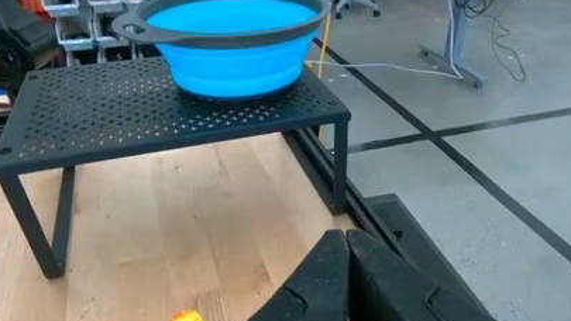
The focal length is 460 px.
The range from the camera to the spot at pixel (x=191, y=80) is 44.8 centimetres.
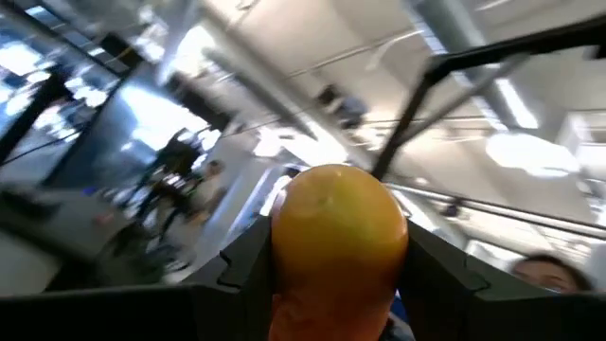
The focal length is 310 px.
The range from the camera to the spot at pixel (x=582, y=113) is 230.0 centimetres.
